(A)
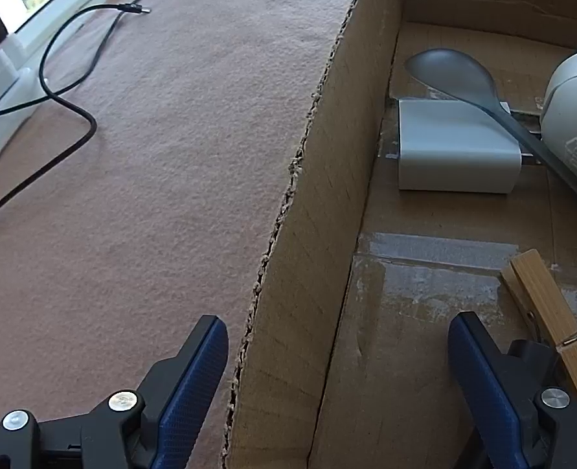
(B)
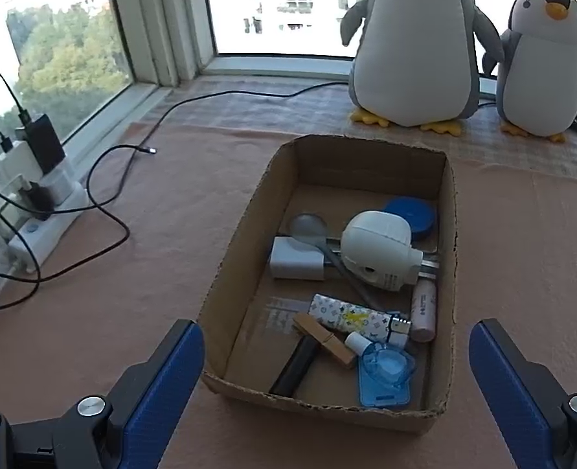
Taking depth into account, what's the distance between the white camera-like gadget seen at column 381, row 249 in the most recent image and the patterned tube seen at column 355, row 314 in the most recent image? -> 0.05 m
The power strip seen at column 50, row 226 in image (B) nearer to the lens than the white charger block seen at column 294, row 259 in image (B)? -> no
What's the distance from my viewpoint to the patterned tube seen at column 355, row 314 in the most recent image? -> 0.30 m
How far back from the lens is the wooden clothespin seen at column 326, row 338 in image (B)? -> 0.29 m
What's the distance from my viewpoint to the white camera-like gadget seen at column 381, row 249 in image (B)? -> 0.30 m
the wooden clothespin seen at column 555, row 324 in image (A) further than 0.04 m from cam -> yes
